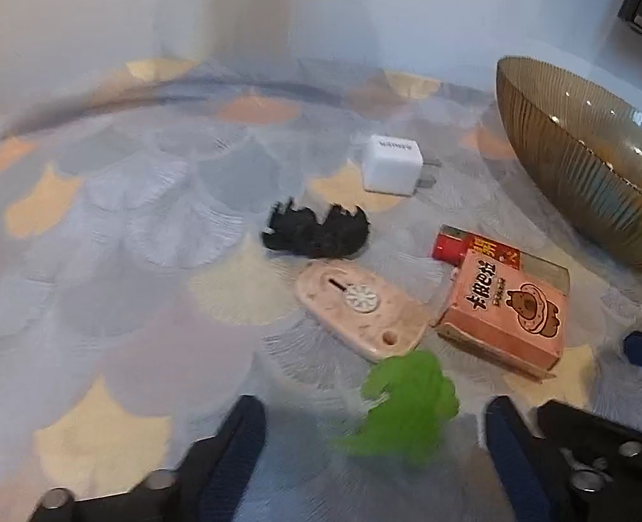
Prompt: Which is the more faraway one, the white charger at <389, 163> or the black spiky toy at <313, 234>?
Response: The white charger.

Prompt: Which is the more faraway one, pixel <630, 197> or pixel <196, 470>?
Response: Pixel <630, 197>.

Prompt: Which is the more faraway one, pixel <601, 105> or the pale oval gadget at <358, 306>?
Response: Pixel <601, 105>.

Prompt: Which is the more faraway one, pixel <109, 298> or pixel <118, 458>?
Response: Pixel <109, 298>.

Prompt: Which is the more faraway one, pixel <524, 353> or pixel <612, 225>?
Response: Pixel <612, 225>.

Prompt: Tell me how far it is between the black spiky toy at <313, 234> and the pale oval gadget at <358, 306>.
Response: ~3.9 centimetres.

